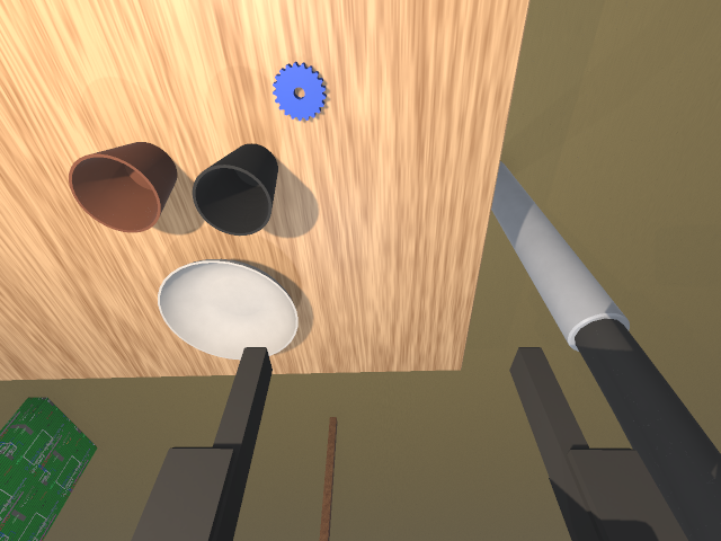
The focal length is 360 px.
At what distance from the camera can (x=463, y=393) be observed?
1722mm

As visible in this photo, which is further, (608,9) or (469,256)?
(608,9)

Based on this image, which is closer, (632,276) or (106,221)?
(106,221)

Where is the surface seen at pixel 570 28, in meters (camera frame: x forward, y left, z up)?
(0.840, -0.486, 0.559)

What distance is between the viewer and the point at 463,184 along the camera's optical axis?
437mm

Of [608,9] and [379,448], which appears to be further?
[379,448]

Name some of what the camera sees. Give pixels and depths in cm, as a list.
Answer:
- gear (306, 83): 36.3 cm
- cup (237, 191): 41.7 cm
- bowl (228, 308): 56.2 cm

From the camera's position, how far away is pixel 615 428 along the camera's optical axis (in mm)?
1895

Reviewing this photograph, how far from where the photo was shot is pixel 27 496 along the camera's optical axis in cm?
166.1

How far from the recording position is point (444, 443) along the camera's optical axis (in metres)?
2.009

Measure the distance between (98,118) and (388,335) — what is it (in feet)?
1.559

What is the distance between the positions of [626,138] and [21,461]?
2.647 m

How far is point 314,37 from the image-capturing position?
1.140 feet

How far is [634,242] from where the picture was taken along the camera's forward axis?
3.919ft

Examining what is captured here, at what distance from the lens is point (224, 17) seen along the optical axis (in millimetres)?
339

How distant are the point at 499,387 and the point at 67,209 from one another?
5.606ft

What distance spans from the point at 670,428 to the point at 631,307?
118.9cm

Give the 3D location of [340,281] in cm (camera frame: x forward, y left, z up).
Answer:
(53.1, 2.9, -1.6)
